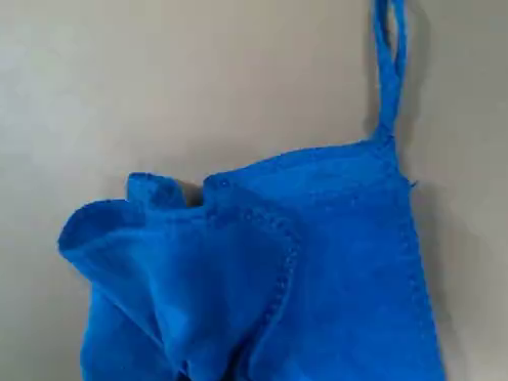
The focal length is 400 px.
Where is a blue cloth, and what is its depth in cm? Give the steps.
Location: (292, 266)
Edge pixels: (92, 288), (416, 245)
Size in the image = √((416 - 92)² + (288 - 245)²) = 327 px
Physical size ≈ 11.7 cm
Depth = focal length × physical size / size in the image = 400 × 11.7 / 327 = 14.3 cm
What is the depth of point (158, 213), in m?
0.141
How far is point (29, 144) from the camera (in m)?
0.180
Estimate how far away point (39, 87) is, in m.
0.174
